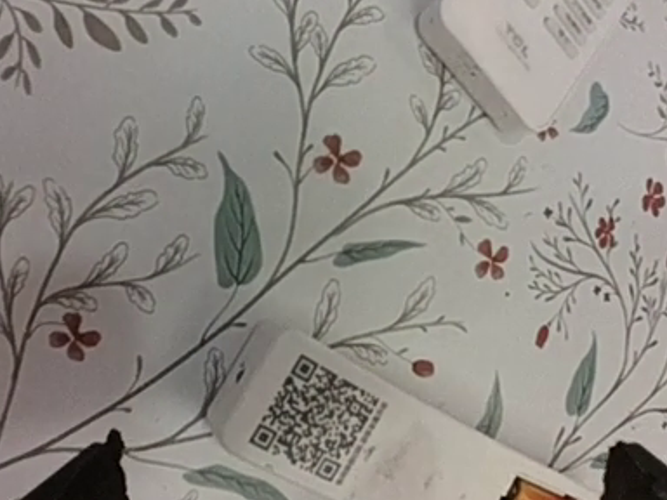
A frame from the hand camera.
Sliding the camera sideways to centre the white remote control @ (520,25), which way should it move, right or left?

Right.

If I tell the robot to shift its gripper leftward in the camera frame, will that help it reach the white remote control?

No.

